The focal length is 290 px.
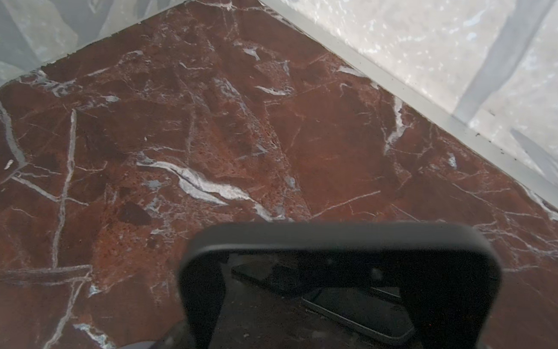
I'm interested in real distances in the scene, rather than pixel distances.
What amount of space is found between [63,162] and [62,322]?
0.400ft

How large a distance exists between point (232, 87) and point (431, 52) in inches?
7.73

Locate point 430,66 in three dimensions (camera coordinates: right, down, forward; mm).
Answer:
(151, -101, 269)

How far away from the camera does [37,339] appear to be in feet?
0.648

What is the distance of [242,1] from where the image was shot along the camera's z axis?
0.366m

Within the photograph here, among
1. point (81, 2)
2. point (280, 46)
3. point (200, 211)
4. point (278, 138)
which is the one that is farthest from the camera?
point (81, 2)

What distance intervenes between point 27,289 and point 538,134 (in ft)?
1.308

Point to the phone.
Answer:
[336,240]

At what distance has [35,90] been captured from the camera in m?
0.310

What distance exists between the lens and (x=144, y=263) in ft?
0.702

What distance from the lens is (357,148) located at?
24.5 cm

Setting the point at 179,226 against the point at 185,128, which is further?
the point at 185,128

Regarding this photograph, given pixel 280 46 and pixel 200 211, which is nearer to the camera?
pixel 200 211

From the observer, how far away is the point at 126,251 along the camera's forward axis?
220mm

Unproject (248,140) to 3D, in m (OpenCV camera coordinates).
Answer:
(-0.025, -0.028, 0.259)

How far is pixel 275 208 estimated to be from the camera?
22.5 cm

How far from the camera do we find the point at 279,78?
29.4 centimetres

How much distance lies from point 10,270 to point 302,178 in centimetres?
20.8
